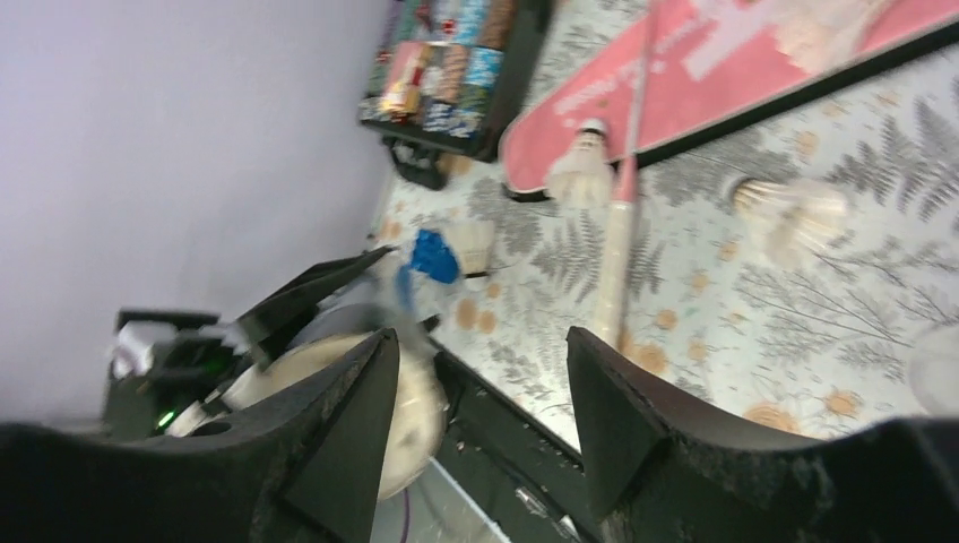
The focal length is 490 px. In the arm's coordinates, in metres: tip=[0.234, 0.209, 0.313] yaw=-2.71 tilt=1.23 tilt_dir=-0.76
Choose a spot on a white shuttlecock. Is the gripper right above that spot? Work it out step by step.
White shuttlecock: at (467, 236)
Where the gripper would land: (793, 355)
Error right in the image ~ -0.316 m
Error up in the image ~ 0.150 m
Image right, in the arm's axes = (cos(yaw), sin(yaw)) = (cos(-2.71), sin(-2.71)) = (-0.908, -0.418)
Image up, in the arm's axes = (-sin(yaw), cos(yaw)) = (0.418, -0.908)
Move = error right * image right + error up * image up = -0.316 * (-0.908, -0.418) + 0.150 * (0.418, -0.908) = (0.350, -0.004) m
Target = tip + move = (0.234, 0.209) + (0.350, -0.004) = (0.584, 0.205) m
Length of the move = sqrt(0.350**2 + (-0.004)**2) = 0.350 m
Lined up (within 0.02 m)? 0.350 >= 0.02, so no
